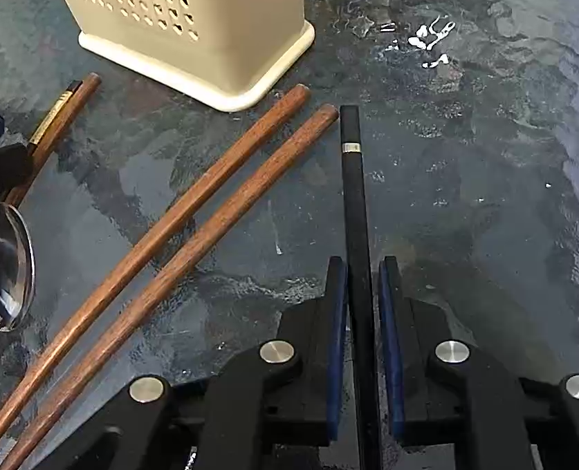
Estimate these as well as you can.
What is the depth value of the spot at pixel (x=209, y=194)? -> 154 millimetres
What is the depth value of the spot at pixel (x=562, y=109)? -> 153 millimetres
What is the depth value of the spot at pixel (x=22, y=214)? -> 166 millimetres
What is the depth value of the spot at pixel (x=462, y=47)? -> 175 millimetres
